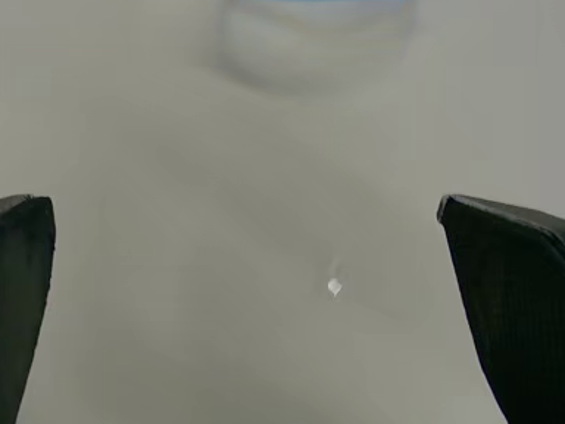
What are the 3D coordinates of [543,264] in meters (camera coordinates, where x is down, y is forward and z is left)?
(0.006, 0.074, -0.031)

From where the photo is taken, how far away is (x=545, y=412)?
74mm

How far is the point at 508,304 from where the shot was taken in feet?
0.267

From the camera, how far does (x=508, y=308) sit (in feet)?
0.267

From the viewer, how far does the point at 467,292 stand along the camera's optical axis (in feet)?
0.307

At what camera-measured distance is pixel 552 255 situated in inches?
2.85

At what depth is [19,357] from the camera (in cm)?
7.6

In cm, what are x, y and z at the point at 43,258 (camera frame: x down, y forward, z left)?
(0.7, 8.9, 3.9)

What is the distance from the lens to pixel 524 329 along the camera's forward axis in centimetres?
7.8

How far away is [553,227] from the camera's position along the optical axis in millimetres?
75

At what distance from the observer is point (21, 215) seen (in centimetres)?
7.7
